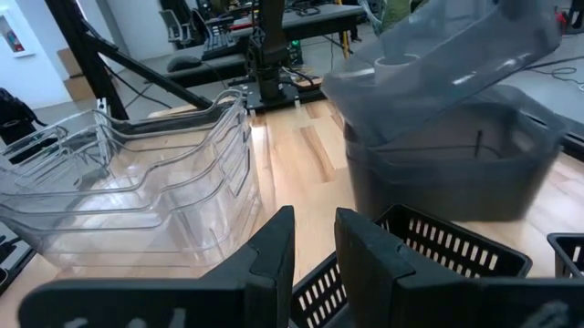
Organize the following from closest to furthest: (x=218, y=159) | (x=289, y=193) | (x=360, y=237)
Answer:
(x=360, y=237) < (x=218, y=159) < (x=289, y=193)

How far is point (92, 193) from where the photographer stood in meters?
0.25

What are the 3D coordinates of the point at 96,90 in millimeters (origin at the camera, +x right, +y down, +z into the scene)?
(-420, -163, 632)

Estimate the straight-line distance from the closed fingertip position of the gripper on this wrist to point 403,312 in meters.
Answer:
0.05

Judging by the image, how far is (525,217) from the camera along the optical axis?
0.31m

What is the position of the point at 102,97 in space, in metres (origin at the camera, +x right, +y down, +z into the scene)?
(-0.412, -0.150, 0.643)

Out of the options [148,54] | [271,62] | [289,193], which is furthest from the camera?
[148,54]

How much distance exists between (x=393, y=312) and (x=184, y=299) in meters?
0.05

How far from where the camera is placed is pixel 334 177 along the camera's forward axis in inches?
16.95

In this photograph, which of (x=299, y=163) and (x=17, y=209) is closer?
(x=17, y=209)

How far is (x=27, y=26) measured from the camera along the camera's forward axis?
10.542 ft

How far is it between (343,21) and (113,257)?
1.03 metres

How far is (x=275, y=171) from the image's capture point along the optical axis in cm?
46.8

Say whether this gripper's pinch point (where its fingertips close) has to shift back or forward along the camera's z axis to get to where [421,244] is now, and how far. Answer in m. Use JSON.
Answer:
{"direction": "forward", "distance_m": 0.142}

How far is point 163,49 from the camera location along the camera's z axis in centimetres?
408.6

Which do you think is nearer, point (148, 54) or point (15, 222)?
point (15, 222)

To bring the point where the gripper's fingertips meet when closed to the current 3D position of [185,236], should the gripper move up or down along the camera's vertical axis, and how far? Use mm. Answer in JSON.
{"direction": "down", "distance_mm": 46}

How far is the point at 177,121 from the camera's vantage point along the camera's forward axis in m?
0.61

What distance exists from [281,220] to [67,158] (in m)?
0.42

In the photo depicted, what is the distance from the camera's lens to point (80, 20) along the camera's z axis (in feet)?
1.87

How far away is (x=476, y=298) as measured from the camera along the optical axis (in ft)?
0.12

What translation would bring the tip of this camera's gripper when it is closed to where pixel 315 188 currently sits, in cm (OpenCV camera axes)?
(2.3, 1.2, 30.7)

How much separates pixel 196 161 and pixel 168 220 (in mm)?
60

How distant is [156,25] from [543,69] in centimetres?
441.5

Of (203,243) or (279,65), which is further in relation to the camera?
(279,65)

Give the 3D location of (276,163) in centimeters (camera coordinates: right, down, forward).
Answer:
(-2.5, -0.4, 49.0)

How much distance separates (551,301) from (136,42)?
483.4 cm
